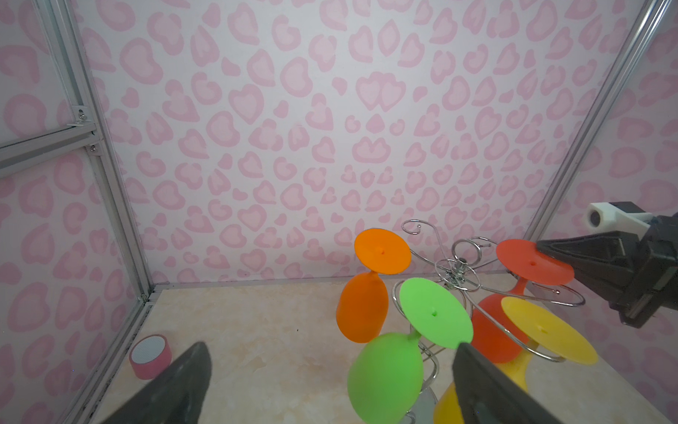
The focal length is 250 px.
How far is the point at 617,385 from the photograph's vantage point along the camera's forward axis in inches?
22.97

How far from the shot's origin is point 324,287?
72.7cm

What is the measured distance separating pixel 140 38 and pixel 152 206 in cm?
33.2

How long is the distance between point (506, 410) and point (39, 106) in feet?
2.169

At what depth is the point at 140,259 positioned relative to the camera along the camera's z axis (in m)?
0.620

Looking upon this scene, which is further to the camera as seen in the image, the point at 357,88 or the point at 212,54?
the point at 357,88

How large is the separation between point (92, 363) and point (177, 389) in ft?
2.256

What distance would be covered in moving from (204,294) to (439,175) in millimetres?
716

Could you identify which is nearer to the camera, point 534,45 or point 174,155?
point 174,155

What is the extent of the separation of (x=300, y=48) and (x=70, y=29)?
1.312 ft

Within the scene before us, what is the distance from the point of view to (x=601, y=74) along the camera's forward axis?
0.665 meters

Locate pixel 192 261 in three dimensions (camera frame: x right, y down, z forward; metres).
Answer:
(-0.408, 0.129, 0.671)

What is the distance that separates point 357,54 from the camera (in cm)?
54.6

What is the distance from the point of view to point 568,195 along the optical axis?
30.54 inches

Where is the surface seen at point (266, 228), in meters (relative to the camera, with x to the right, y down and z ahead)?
(-0.200, 0.042, 0.674)

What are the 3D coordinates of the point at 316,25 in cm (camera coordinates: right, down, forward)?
(-4.7, -35.5, 50.8)

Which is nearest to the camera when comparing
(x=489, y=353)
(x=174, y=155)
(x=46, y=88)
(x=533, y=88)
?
(x=489, y=353)

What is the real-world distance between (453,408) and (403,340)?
3.75 inches

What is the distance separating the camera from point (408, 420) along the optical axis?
45.0 centimetres

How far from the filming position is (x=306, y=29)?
508 mm

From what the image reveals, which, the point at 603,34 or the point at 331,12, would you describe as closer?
the point at 331,12

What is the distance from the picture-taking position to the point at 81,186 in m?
0.472

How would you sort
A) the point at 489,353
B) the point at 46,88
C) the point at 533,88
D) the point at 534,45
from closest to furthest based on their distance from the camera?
the point at 489,353
the point at 46,88
the point at 534,45
the point at 533,88
